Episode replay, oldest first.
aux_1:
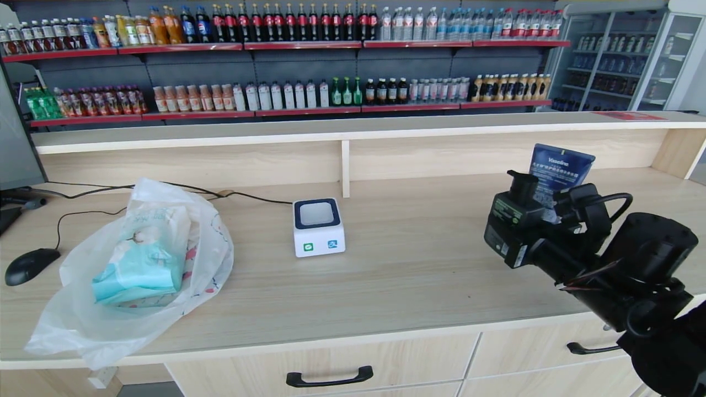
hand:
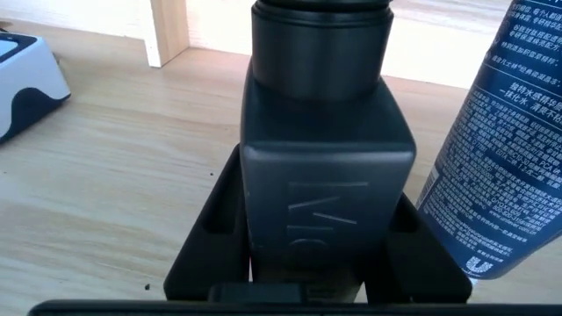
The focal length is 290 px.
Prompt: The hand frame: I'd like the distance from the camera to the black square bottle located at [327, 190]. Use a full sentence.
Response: Seen from the camera, the black square bottle located at [327, 190] lies at a depth of 0.062 m.

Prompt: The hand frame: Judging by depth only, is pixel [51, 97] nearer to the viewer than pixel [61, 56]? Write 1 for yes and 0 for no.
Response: 1

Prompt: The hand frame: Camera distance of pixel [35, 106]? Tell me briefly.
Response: From the lens, pixel [35, 106] is about 0.279 m away.

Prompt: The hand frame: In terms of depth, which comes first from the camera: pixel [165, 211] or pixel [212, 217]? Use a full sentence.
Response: Of pixel [165, 211] and pixel [212, 217], the one in front from the camera's view is pixel [212, 217].

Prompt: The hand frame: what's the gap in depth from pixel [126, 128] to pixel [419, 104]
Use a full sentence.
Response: Along the optical axis, pixel [419, 104] is offset behind pixel [126, 128] by 0.100 m.

